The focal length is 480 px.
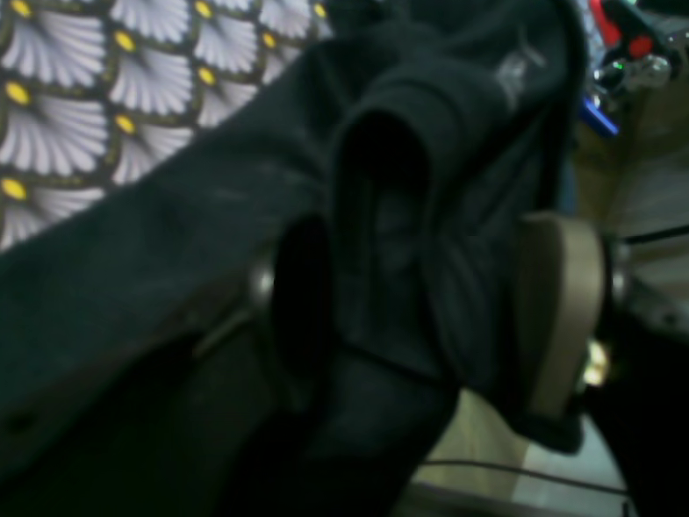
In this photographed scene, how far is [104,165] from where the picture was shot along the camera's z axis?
16.5cm

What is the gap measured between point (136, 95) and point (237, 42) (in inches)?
1.94

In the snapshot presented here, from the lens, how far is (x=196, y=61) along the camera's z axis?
0.190 metres

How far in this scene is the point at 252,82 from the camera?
20.3 cm

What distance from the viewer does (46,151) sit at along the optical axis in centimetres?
15.7

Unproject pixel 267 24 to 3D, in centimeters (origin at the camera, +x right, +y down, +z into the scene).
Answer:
(-3.1, -9.8, 21.2)

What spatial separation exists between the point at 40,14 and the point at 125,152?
0.045 meters

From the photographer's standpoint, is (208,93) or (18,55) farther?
(208,93)

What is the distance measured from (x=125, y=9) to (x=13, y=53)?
0.039 meters

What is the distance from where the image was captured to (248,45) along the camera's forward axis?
20.5cm

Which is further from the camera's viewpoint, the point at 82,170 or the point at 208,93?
the point at 208,93

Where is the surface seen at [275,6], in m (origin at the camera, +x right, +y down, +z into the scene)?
(-0.028, -0.108, 0.216)

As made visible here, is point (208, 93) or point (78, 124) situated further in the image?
point (208, 93)

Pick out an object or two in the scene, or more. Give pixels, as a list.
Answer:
- T-shirt (425, 219)

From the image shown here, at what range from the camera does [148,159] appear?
0.568 ft

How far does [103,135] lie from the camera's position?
166mm

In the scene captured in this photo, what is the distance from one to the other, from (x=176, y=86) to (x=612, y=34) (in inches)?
19.80

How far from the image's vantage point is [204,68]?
191mm
